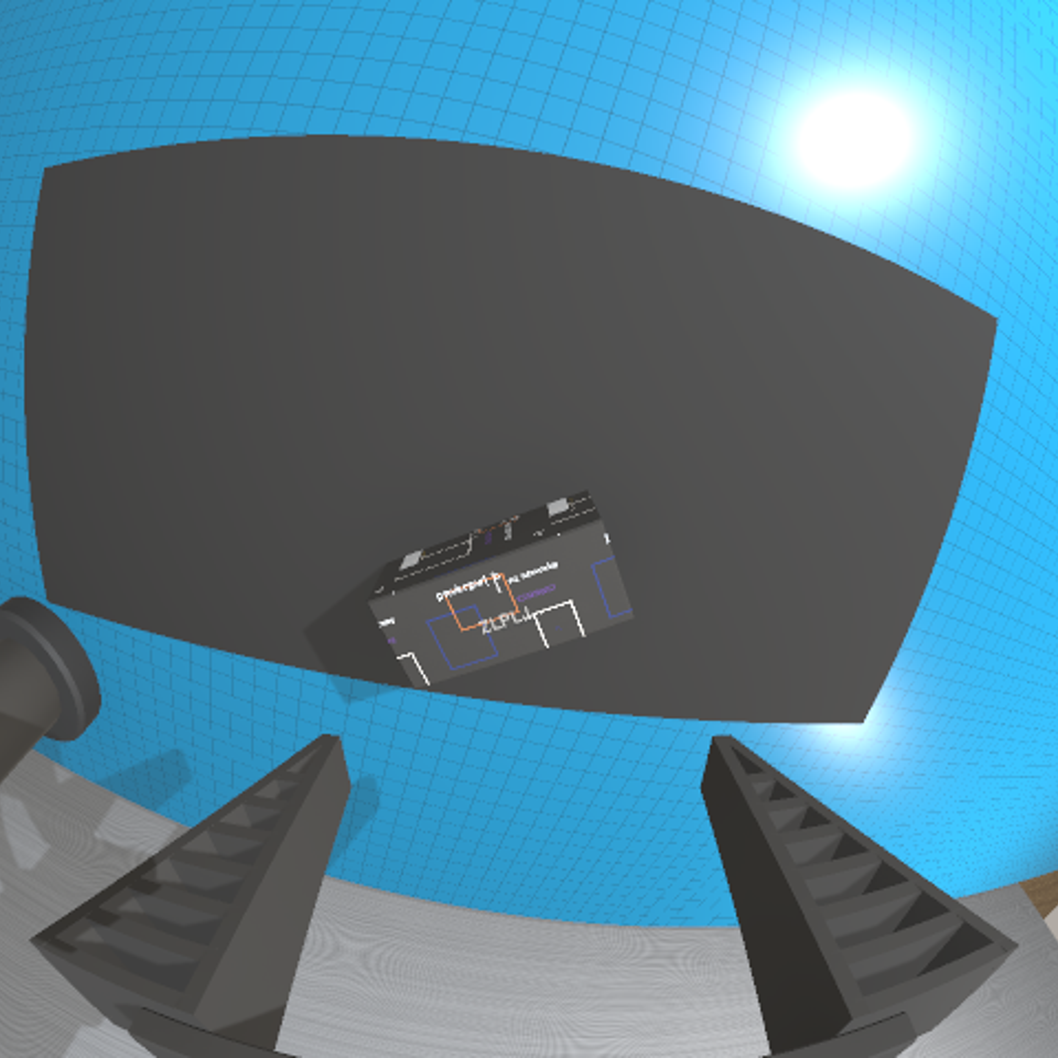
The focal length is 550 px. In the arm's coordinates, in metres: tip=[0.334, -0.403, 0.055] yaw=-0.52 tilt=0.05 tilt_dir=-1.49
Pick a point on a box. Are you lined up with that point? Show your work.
Box: pixel (501, 591)
Where the gripper would land: (521, 628)
Offset right in the image ~ -0.006 m
Offset up in the image ~ 0.015 m
Image right, in the arm's axes = (cos(yaw), sin(yaw)) = (cos(-0.52), sin(-0.52)) = (0.868, -0.497)
Image up, in the arm's axes = (-sin(yaw), cos(yaw)) = (0.497, 0.868)
Move = offset right * image right + offset up * image up = -0.006 * (0.868, -0.497) + 0.015 * (0.497, 0.868) = (0.002, 0.016) m
Goal = tip + move = (0.334, -0.403) + (0.002, 0.016) = (0.336, -0.387) m
Length of the move = sqrt(0.002**2 + 0.016**2) = 0.016 m
Lined up (within 0.02 m)? 0.016 < 0.02, so yes
